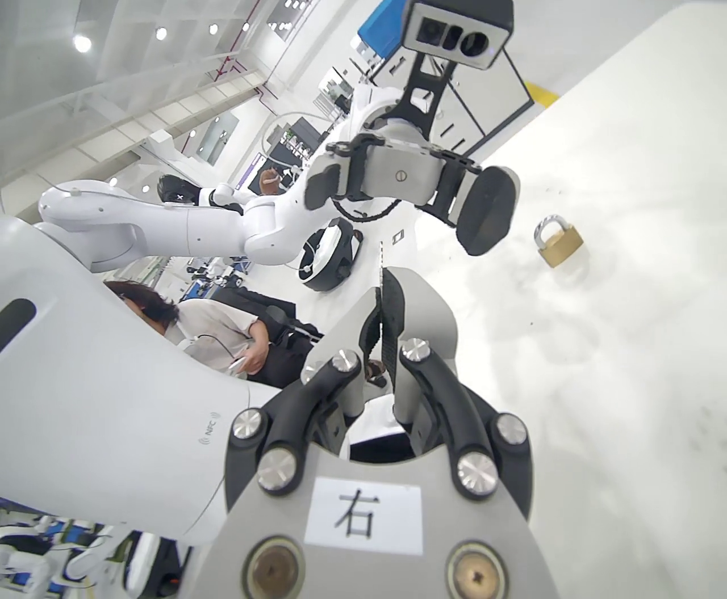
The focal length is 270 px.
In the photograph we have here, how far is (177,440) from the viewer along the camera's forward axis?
30.1cm

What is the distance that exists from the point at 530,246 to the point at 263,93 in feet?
20.98

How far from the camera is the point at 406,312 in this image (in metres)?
0.10

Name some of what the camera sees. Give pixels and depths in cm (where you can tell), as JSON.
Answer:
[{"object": "brass padlock", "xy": [560, 244], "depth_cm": 29.6}, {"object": "white table", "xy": [623, 339], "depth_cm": 22.2}, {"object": "key", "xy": [380, 266]}]

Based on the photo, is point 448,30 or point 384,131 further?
point 384,131

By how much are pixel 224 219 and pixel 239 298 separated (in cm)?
93.7

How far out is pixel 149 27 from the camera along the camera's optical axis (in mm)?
3186

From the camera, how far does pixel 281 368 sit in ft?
3.70

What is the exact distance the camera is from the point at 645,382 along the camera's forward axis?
0.20 meters

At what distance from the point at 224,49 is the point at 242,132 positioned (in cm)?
144.8

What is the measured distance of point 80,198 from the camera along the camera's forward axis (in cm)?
35.8

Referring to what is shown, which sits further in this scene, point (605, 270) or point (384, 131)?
point (605, 270)

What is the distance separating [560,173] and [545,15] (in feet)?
12.45

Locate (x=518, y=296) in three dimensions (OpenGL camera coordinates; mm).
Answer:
(186, -14, -327)

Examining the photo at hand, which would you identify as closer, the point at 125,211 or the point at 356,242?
the point at 125,211

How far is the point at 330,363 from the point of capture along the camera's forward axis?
0.287ft

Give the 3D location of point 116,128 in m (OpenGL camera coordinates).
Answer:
(-3.652, 2.278, -3.625)

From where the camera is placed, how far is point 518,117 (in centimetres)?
197.4
